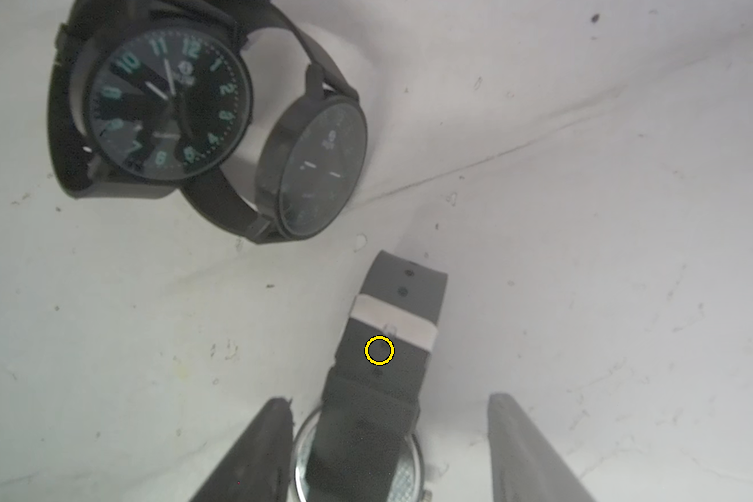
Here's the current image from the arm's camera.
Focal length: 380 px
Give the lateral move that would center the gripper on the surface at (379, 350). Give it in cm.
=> 0.2 cm left
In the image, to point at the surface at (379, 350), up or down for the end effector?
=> Up
